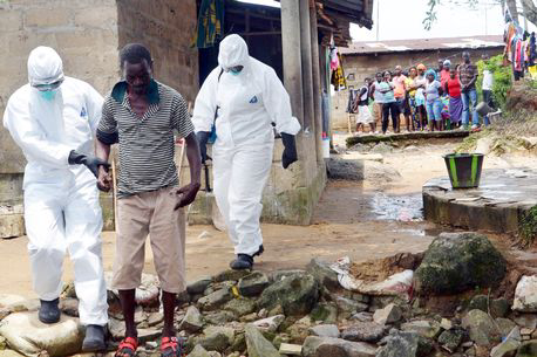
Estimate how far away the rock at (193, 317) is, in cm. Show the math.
Opposite edges: (198, 308), (186, 332)
True span ≈ 17.1 cm
Span in pixels = √((198 - 186)² + (332 - 308)²) = 27 px
Focal length ≈ 740 px
Distance = focal length × true span / span in pixels = 740 × 17.1 / 27 = 468.7 cm
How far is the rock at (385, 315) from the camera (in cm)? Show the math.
Opposite edges: (373, 321), (400, 308)
True span ≈ 19.0 cm
Span in pixels = √((400 - 373)² + (321 - 308)²) = 30 px
Distance = focal length × true span / span in pixels = 740 × 19.0 / 30 = 468.7 cm
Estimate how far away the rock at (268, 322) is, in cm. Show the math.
Opposite edges: (252, 324), (284, 316)
True span ≈ 21.5 cm
Span in pixels = √((284 - 252)² + (324 - 316)²) = 33 px
Distance = focal length × true span / span in pixels = 740 × 21.5 / 33 = 482.1 cm
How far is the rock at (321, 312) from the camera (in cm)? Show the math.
Opposite edges: (309, 314), (337, 314)
True span ≈ 18.5 cm
Span in pixels = 337 - 309 = 28 px
Distance = focal length × true span / span in pixels = 740 × 18.5 / 28 = 488.9 cm
